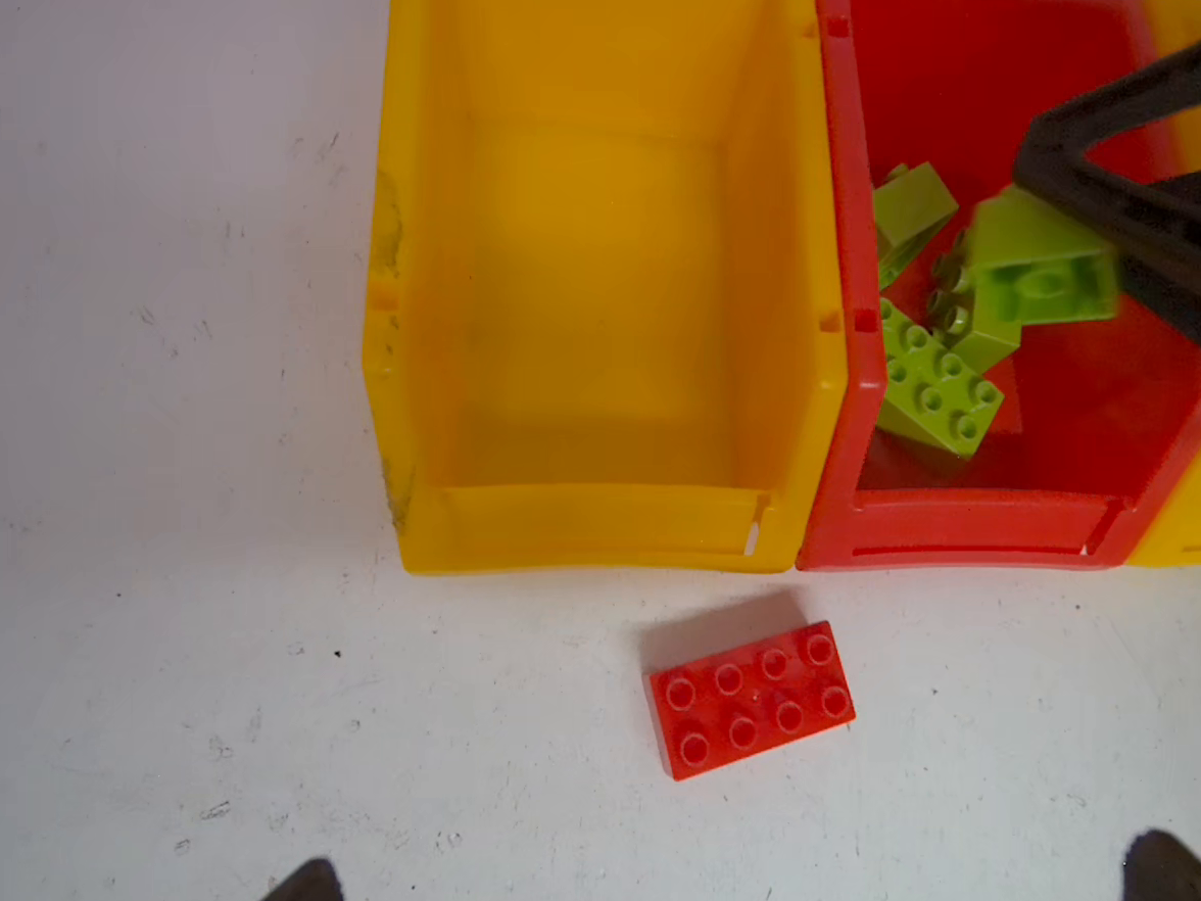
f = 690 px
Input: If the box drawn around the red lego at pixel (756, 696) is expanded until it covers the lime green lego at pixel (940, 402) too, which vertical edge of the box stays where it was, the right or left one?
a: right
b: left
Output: b
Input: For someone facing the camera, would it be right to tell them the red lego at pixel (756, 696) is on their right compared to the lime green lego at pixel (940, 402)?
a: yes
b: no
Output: a
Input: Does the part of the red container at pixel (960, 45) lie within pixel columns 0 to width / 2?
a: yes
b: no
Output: b
